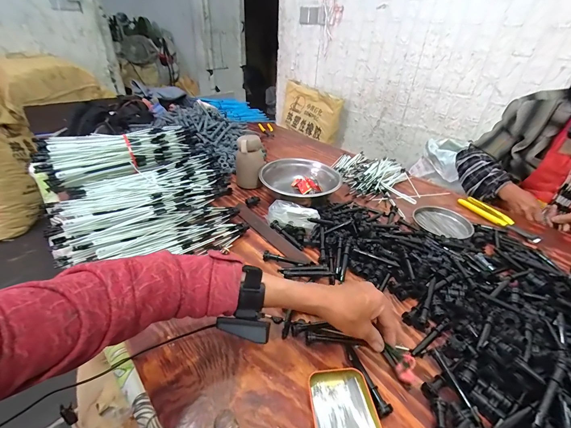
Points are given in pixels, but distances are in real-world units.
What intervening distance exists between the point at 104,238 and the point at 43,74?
7.988 ft

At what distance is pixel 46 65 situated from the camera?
2093mm

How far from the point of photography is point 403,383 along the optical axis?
379mm

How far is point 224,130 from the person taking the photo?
1037 millimetres

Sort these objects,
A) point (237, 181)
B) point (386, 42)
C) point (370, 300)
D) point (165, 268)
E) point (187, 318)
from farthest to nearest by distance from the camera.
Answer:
1. point (386, 42)
2. point (237, 181)
3. point (187, 318)
4. point (370, 300)
5. point (165, 268)

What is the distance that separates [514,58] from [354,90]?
0.954m

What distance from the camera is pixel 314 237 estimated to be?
1.989ft

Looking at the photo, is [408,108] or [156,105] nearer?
[156,105]

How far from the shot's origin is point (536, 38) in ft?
4.162

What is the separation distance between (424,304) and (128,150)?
697 millimetres

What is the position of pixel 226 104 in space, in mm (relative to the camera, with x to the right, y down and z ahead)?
(-349, -640, 1615)

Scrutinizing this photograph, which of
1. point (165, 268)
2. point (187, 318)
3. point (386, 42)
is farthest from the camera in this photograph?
point (386, 42)

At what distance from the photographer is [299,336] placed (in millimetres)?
431

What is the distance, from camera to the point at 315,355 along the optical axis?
0.405 metres

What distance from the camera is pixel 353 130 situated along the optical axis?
214.4 cm

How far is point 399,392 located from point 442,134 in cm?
170.2

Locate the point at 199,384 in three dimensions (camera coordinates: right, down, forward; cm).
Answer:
(-11.6, 22.9, 37.0)

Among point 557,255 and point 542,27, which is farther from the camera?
point 542,27

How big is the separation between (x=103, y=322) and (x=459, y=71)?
191.6 cm

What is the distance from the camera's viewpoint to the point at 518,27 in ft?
4.280

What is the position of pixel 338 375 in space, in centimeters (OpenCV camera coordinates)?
(7.1, 21.7, 37.1)

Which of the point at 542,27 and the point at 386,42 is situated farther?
the point at 386,42

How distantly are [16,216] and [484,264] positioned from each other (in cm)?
279.5
